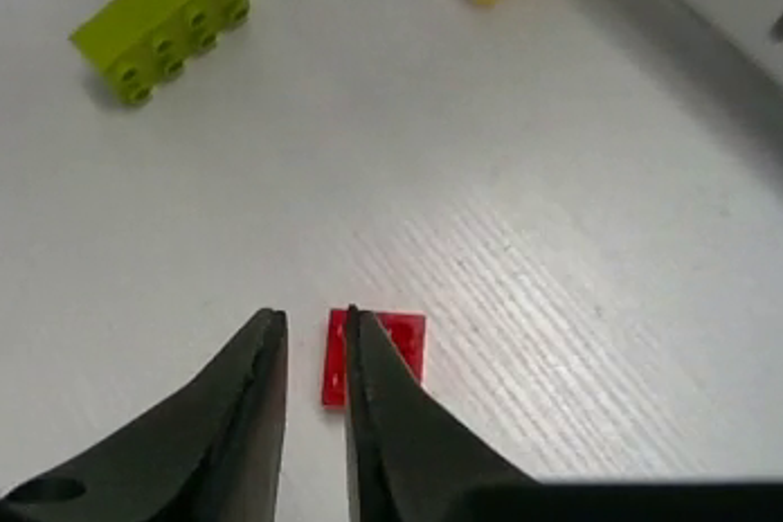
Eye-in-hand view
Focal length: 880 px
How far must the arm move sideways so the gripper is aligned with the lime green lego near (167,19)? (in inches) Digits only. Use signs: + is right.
-2.4
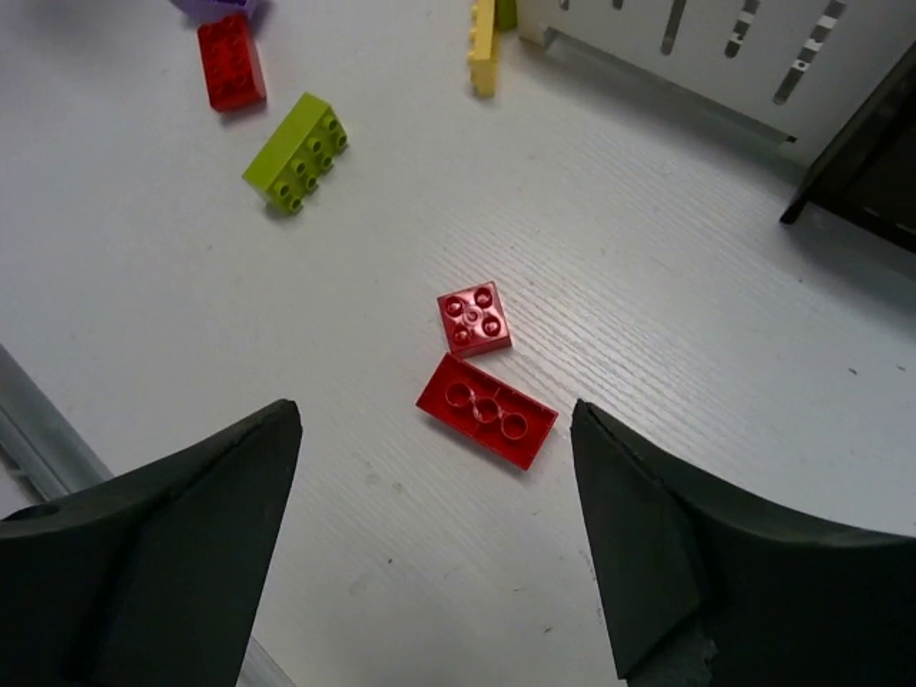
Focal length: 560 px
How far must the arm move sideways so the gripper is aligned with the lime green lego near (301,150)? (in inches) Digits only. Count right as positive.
-3.4
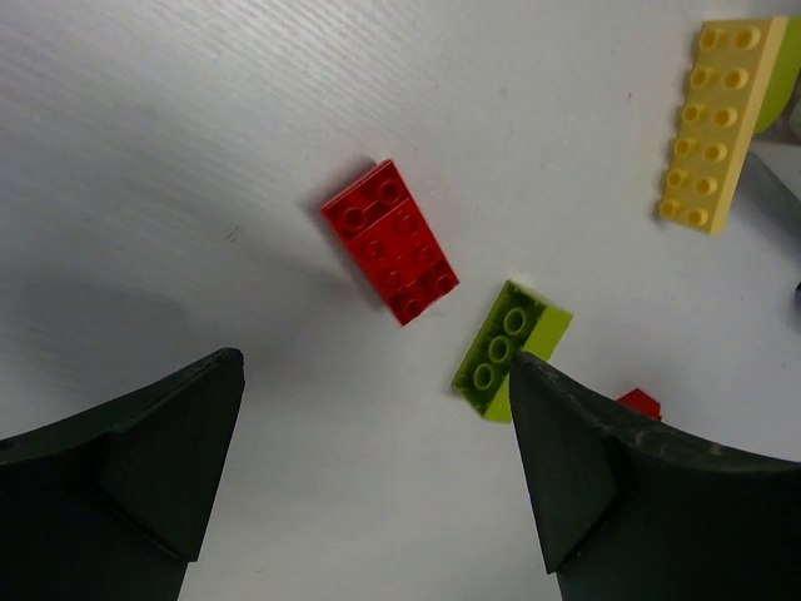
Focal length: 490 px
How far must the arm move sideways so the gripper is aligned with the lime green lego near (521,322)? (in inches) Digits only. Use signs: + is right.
2.7
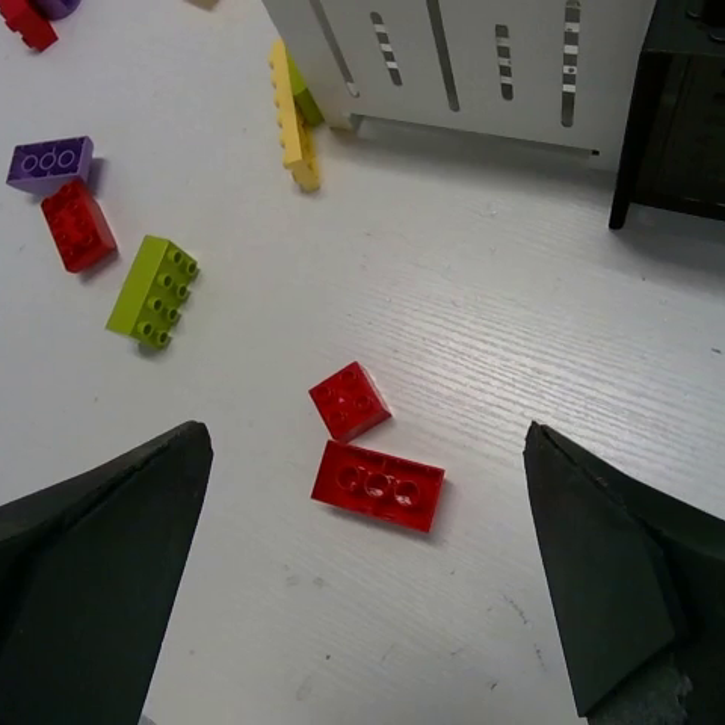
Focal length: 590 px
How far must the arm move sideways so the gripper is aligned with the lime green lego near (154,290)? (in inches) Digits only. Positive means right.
-5.5
